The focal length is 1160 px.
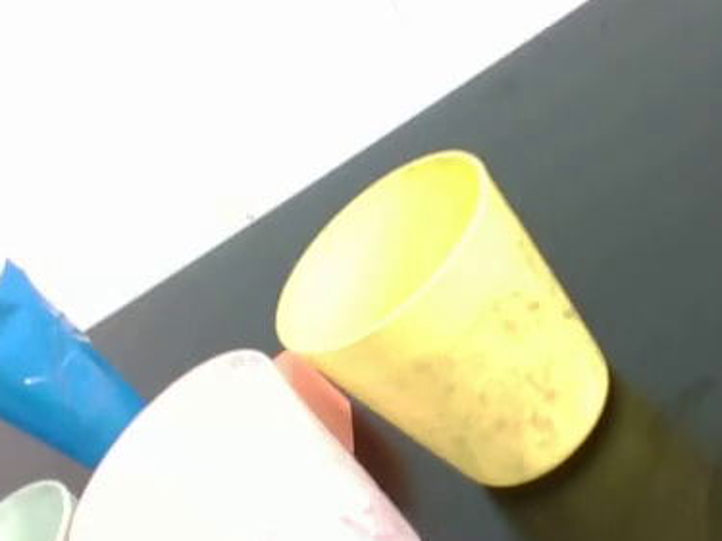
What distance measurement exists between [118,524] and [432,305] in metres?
0.117

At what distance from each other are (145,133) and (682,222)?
1.028ft

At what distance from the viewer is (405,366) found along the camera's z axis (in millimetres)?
302

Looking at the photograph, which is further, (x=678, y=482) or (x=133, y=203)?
(x=133, y=203)

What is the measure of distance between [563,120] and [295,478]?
23.3 centimetres

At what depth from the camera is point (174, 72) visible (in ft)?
1.898

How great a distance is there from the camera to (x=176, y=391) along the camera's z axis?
14.04 inches

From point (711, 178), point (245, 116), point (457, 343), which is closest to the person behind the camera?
point (457, 343)

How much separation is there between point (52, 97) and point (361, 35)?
0.156 metres

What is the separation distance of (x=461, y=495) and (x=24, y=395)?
162 mm

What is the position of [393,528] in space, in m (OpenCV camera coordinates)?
(0.009, 0.074, 0.332)

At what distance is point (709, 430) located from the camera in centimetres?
30.9

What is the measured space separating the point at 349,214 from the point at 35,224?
12.62 inches

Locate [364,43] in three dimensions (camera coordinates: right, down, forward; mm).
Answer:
(2, -109, 564)

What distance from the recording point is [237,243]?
2.004ft

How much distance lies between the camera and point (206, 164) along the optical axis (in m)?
0.609

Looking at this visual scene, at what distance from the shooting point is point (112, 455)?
353mm

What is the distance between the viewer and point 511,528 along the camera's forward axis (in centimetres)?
33.4

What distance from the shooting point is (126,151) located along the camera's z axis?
0.607m

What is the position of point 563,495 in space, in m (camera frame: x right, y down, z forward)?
(0.058, 0.065, 0.329)

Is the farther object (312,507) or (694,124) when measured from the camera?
(694,124)

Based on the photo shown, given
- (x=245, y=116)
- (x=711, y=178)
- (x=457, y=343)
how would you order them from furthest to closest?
(x=245, y=116) > (x=711, y=178) > (x=457, y=343)

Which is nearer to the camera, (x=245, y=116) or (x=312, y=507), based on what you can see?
(x=312, y=507)
